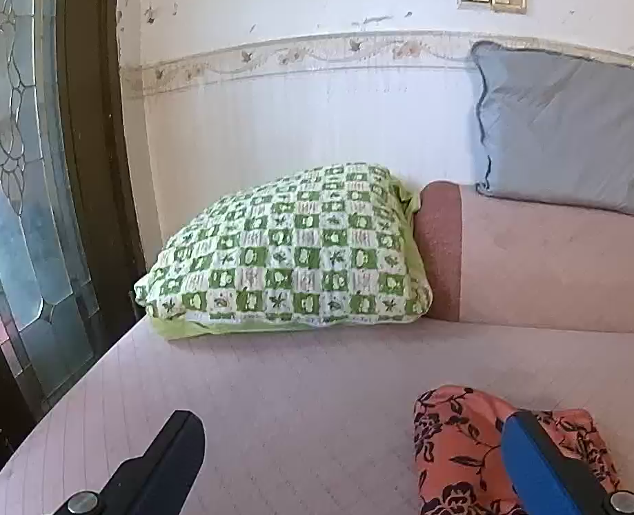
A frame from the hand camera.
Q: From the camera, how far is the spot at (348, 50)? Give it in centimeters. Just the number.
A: 102.4
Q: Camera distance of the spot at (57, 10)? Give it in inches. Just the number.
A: 32.7
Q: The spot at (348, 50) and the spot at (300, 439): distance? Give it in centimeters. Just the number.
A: 94.0
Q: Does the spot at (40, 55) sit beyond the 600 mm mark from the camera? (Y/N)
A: Y.
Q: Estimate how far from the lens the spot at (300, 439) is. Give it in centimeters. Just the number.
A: 52.3
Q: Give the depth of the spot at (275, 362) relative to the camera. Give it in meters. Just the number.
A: 0.695
